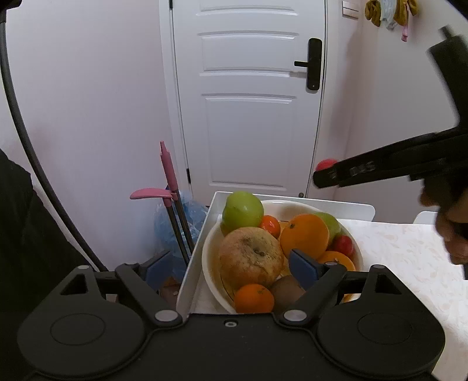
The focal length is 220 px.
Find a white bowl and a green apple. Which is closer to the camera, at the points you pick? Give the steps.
White bowl: at (281, 209), depth ~ 32.2 cm
Green apple: at (242, 210), depth ~ 25.3 cm
Comparison: 25.3 < 32.2
Closer: green apple
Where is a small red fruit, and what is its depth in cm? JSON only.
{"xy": [342, 243], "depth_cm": 24.3}
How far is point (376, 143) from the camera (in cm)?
74.3
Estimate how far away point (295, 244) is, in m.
0.215
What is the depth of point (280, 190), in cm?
136.5
